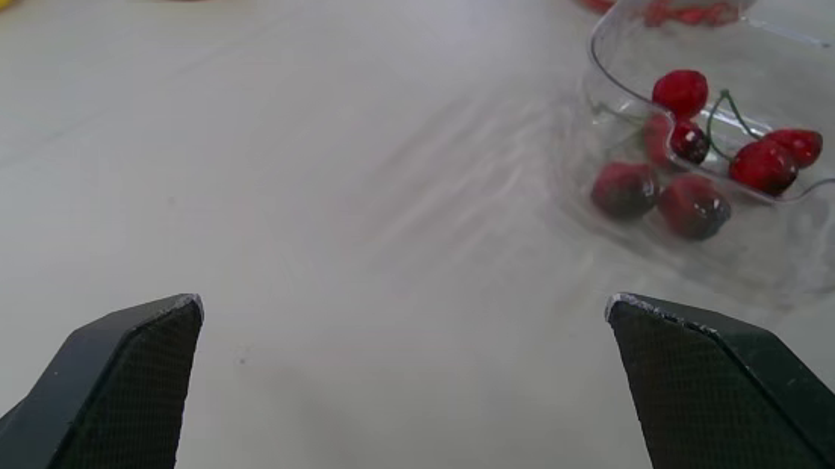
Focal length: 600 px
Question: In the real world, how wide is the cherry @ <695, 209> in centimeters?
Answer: About 3.1cm.

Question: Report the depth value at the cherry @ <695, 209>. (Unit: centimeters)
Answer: About 27.6cm.

